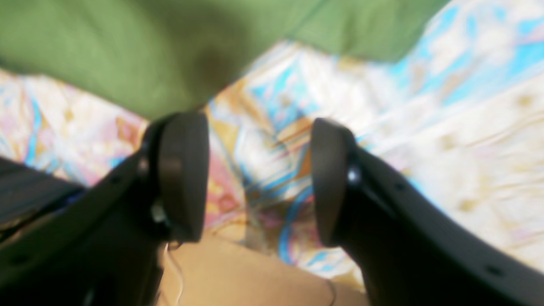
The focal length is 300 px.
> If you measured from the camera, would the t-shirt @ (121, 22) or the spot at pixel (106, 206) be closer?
spot at pixel (106, 206)
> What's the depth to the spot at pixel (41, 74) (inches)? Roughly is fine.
6
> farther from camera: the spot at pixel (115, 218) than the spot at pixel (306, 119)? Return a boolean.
false
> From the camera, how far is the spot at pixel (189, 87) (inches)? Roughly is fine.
6
